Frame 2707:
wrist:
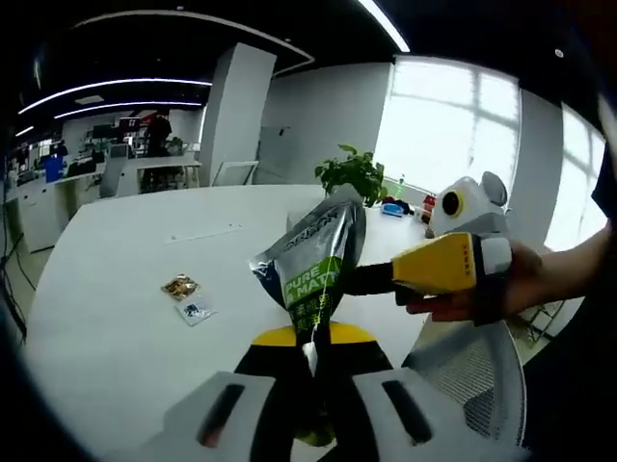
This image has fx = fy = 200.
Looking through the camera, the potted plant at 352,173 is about 37.5 inches away.
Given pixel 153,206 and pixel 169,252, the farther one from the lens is pixel 153,206.
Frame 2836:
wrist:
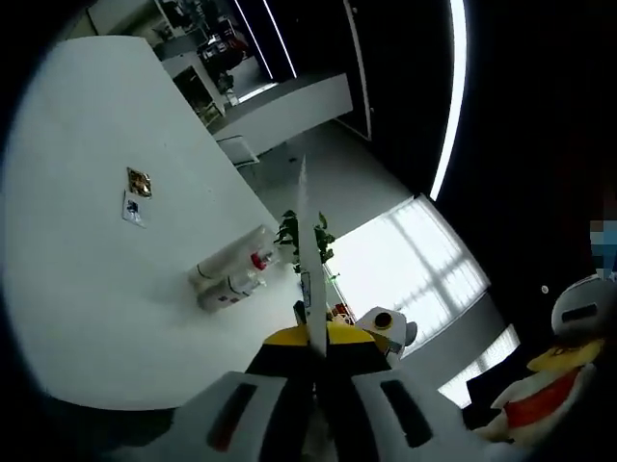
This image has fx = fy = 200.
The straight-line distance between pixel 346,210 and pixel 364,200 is 12.7 inches.
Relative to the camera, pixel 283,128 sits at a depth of 111.6 inches.
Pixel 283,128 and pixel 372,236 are 82.8 inches apart.
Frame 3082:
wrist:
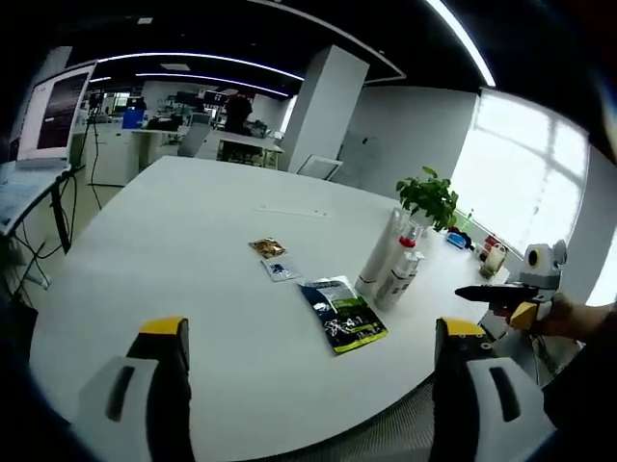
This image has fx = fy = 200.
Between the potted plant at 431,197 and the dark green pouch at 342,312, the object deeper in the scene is the potted plant.
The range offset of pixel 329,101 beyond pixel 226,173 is 68.4 inches.
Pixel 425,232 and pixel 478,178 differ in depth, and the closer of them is pixel 425,232.
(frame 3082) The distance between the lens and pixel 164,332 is 3.1 inches.
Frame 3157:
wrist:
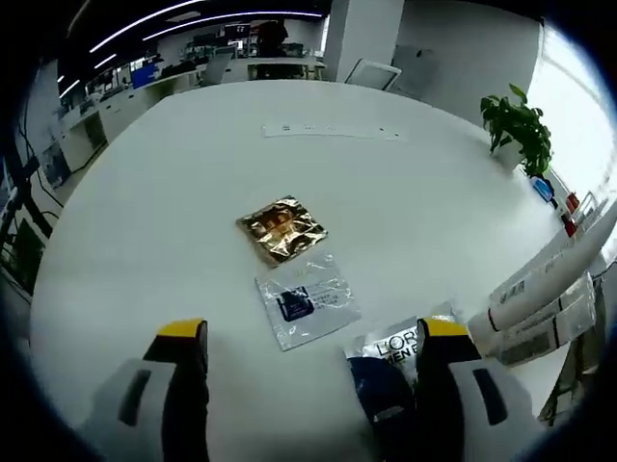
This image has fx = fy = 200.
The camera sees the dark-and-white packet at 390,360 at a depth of 4.6 inches.
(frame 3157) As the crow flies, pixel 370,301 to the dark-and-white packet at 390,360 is 2.1 inches.
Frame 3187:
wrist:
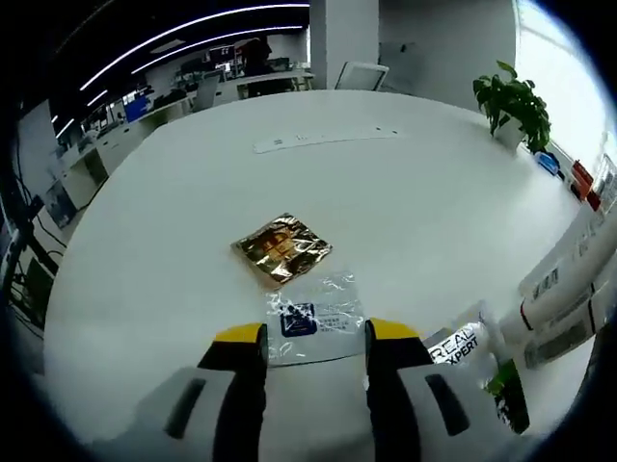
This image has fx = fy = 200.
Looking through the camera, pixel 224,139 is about 14.0 inches away.
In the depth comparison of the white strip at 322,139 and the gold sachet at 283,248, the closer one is the gold sachet.
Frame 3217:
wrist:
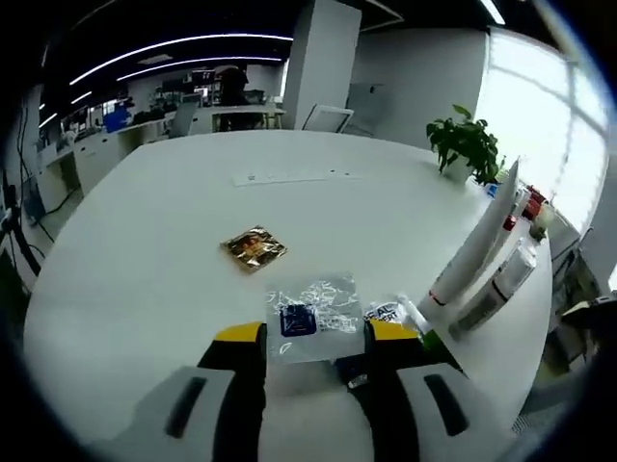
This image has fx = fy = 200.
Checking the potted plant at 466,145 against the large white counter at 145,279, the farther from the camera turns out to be the potted plant.
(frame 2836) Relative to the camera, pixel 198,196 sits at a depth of 21.4 inches.
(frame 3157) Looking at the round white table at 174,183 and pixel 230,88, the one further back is pixel 230,88.
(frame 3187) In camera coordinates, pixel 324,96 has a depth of 24.3 inches.
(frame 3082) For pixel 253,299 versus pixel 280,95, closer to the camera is pixel 253,299.
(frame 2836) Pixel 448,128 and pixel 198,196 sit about 80.9 inches from each other.
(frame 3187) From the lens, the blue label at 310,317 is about 5.0 inches away.
